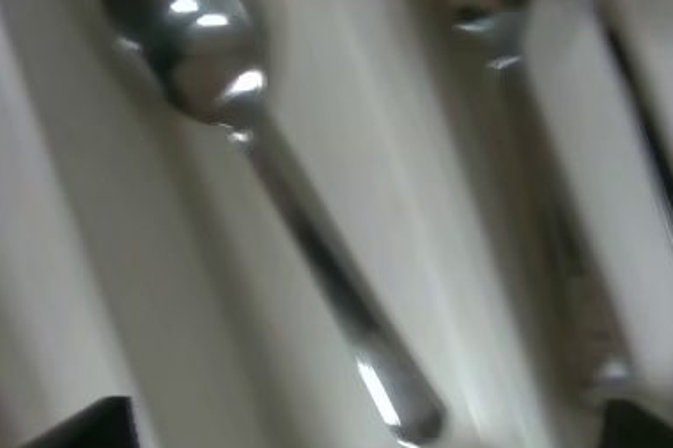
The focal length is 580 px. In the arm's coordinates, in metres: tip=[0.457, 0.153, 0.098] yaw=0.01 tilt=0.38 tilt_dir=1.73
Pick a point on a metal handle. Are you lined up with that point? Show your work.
Metal handle: pixel (404, 395)
Spot straight below the gripper: (380, 299)
Gap right in the picture ≈ 0.009 m
Gap up in the picture ≈ -0.033 m
Picture right, in the arm's axes = (cos(yaw), sin(yaw)) = (cos(0.01), sin(0.01)) = (1.000, 0.010)
Picture up, in the arm's axes = (-sin(yaw), cos(yaw)) = (-0.010, 1.000)
Move = gap right × picture right + gap up × picture up = 0.009 × (1.000, 0.010) + (-0.033) × (-0.010, 1.000) = (0.009, -0.033) m
Target = tip + move = (0.457, 0.153) + (0.009, -0.033) = (0.466, 0.120) m
Length of the move = √(0.009² + (-0.033)²) = 0.034 m
Lined up (within 0.02 m)? 0.034 ≥ 0.02, so no
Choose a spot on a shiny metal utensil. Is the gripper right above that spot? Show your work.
Shiny metal utensil: pixel (172, 4)
Spot straight below the gripper: (380, 299)
Gap right in the picture ≈ -0.069 m
Gap up in the picture ≈ 0.099 m
Picture right, in the arm's axes = (cos(yaw), sin(yaw)) = (cos(0.01), sin(0.01)) = (1.000, 0.010)
Picture up, in the arm's axes = (-sin(yaw), cos(yaw)) = (-0.010, 1.000)
Move = gap right × picture right + gap up × picture up = -0.069 × (1.000, 0.010) + 0.099 × (-0.010, 1.000) = (-0.070, 0.098) m
Target = tip + move = (0.457, 0.153) + (-0.070, 0.098) = (0.387, 0.251) m
Length of the move = √((-0.070)² + 0.098²) = 0.120 m
Lined up (within 0.02 m)? 0.120 ≥ 0.02, so no
